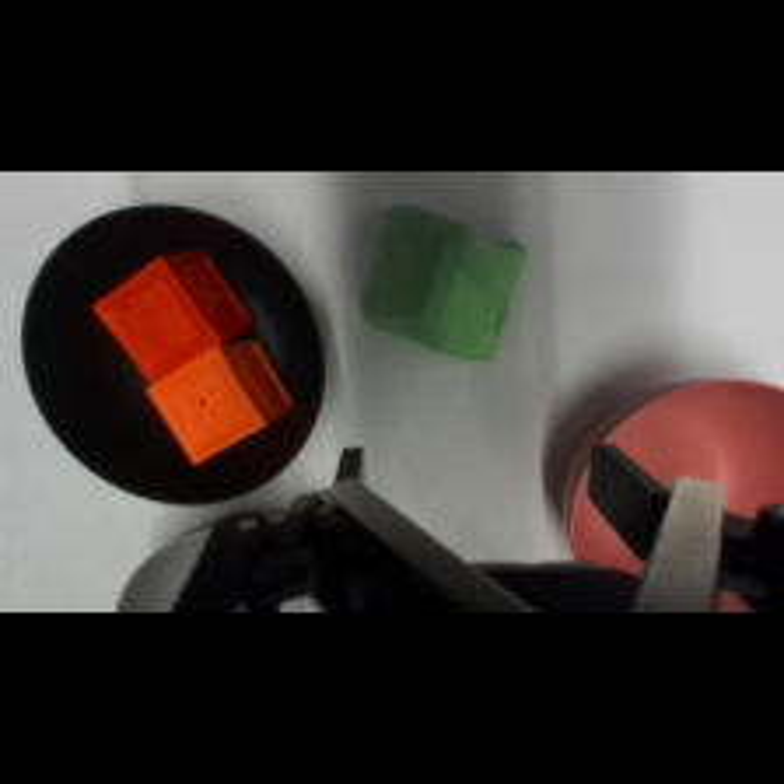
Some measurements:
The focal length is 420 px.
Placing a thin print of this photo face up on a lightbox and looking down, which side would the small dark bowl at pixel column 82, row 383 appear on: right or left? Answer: left
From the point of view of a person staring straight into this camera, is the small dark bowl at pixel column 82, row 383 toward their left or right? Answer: right
